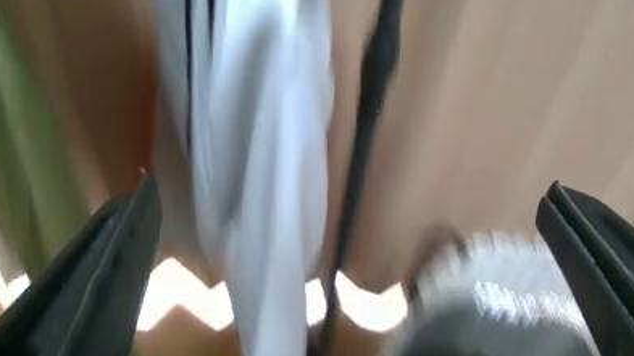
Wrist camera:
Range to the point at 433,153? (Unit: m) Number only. 0.917
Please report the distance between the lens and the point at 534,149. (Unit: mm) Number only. 927
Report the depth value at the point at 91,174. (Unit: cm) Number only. 84.6
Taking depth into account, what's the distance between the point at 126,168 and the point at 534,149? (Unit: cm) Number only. 69.2
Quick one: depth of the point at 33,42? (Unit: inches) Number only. 27.2
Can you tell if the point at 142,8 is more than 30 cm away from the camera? Yes.
